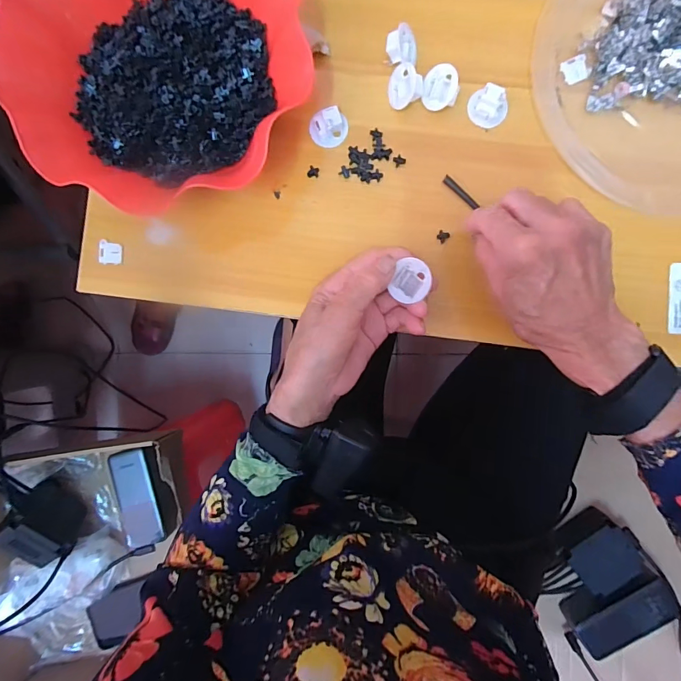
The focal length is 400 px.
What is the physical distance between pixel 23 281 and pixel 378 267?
802 mm

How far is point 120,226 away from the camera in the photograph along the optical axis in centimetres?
34.0

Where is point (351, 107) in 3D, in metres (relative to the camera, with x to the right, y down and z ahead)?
(0.009, -0.198, 0.340)

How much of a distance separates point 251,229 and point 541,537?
16.15 inches

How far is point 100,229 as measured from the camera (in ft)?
1.114

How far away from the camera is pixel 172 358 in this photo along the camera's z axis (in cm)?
81.4

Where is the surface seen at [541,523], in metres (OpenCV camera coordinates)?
(0.203, 0.185, 0.403)

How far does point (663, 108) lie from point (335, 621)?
457 millimetres

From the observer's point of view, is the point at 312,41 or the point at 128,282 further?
the point at 128,282

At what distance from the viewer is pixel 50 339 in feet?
2.309

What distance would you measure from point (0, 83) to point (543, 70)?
0.408 metres

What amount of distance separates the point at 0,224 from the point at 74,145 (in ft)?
1.776

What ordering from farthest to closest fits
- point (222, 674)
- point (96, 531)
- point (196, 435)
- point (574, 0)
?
point (196, 435) → point (96, 531) → point (574, 0) → point (222, 674)

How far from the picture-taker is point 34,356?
2.002 ft

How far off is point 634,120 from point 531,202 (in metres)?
0.161

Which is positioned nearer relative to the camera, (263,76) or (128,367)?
(263,76)

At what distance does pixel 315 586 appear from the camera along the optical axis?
0.860 feet

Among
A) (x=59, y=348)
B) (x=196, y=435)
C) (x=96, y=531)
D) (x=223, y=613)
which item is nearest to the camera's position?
(x=223, y=613)

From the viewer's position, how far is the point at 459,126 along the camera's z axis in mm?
339

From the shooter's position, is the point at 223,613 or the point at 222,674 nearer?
the point at 222,674

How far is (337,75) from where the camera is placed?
0.340 m

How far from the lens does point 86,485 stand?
0.537 metres

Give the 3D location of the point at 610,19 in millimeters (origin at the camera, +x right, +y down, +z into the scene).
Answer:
(219, -260, 324)
